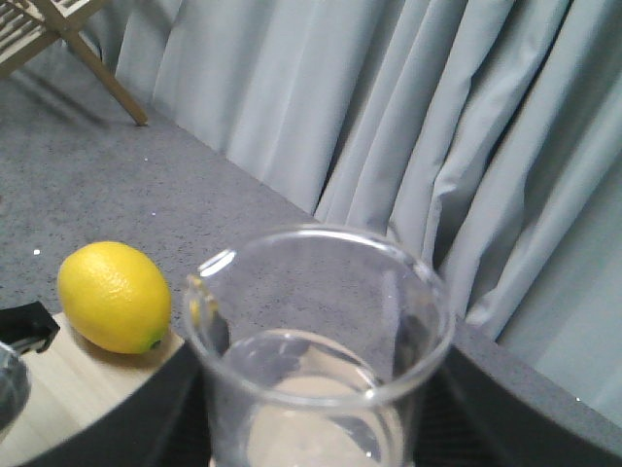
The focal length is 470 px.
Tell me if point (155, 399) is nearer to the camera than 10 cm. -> yes
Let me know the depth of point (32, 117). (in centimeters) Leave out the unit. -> 65.0
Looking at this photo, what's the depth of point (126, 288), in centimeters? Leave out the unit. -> 30.6
